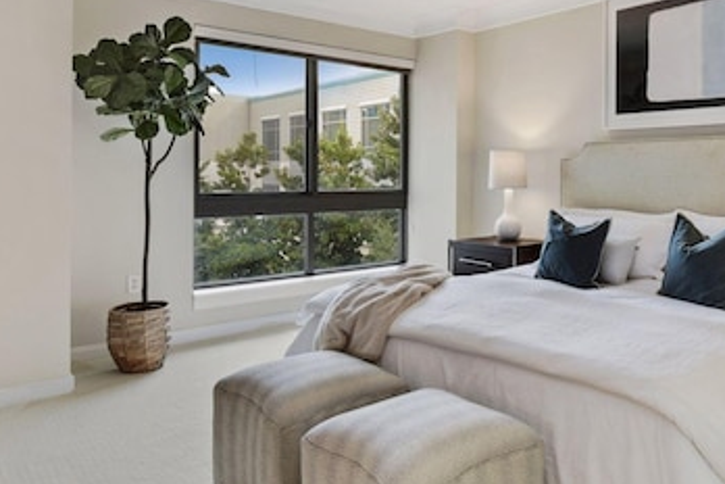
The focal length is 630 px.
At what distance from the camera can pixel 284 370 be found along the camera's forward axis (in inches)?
99.4

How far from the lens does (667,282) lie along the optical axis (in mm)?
2865

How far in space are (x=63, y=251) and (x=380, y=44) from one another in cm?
300

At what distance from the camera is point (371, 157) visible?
5.74 m

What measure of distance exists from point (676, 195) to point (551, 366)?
2.22 meters

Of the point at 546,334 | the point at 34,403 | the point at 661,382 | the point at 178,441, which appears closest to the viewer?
the point at 661,382

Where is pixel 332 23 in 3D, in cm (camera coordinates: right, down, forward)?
(-23, -184, 527)

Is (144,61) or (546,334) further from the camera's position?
(144,61)

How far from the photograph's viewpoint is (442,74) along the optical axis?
17.9ft

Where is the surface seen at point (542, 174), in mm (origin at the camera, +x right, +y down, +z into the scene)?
(1440, -539, 4791)

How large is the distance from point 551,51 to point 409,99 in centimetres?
157

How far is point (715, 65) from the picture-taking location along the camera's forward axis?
11.4ft

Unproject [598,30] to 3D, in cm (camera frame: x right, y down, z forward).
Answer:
(171, -154, 421)

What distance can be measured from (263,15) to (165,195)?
1.57 m

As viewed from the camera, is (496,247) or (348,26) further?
(348,26)

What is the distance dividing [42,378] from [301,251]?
2.08 meters

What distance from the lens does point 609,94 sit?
13.6 feet

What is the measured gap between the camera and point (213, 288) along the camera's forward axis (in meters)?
5.13

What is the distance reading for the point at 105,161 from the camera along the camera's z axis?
4480 mm

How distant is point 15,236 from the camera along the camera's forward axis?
12.6 ft

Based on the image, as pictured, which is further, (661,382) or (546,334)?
(546,334)

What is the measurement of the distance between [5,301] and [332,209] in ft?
7.90

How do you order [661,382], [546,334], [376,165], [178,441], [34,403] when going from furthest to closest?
[376,165] → [34,403] → [178,441] → [546,334] → [661,382]
